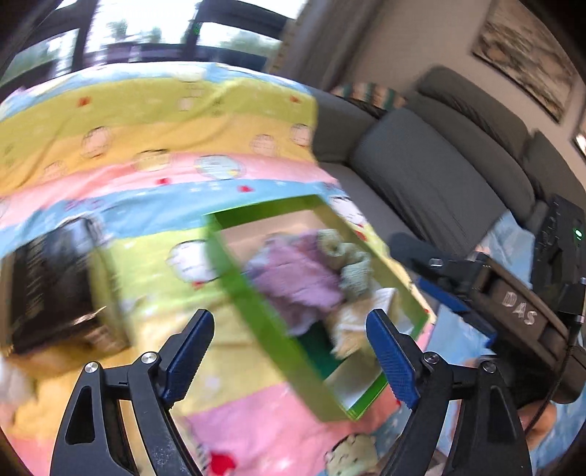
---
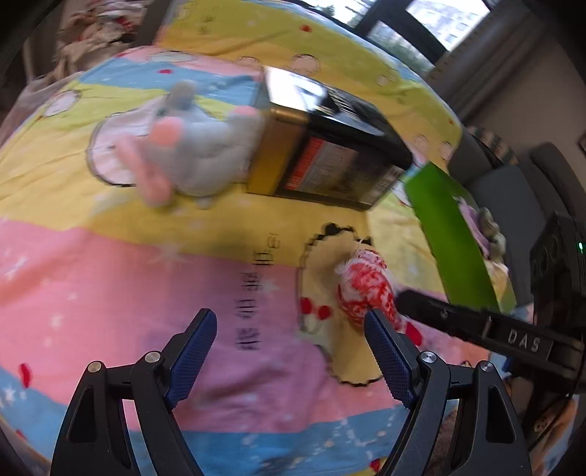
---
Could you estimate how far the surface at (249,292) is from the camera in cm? 15.4
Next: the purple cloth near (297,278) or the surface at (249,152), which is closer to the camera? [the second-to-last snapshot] purple cloth near (297,278)
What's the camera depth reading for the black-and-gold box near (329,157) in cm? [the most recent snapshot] 17.0
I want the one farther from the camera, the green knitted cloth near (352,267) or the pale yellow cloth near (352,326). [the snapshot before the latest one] green knitted cloth
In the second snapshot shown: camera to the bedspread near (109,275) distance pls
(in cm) 11.4
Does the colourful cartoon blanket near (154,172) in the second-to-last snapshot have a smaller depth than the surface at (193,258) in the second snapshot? Nope
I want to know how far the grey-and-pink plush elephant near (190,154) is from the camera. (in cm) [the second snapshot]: 13.0
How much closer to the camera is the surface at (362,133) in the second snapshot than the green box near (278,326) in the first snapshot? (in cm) 3.6
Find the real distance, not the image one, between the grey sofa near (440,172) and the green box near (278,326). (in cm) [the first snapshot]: 73.9
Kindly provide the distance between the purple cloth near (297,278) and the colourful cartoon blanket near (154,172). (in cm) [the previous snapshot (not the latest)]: 35.1
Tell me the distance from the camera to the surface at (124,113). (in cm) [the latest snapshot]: 17.4
